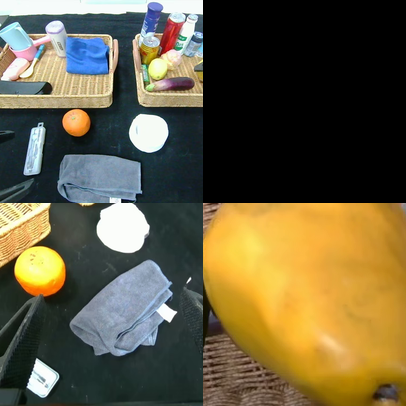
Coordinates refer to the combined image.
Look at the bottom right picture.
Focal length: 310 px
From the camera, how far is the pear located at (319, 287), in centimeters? 7.0 cm
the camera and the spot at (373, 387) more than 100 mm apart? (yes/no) no
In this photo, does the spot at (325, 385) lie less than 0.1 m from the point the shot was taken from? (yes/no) yes
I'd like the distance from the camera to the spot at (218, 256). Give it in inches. 3.3 in
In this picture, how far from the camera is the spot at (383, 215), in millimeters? 83 mm
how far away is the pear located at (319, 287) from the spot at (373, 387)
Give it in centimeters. 2.4 cm
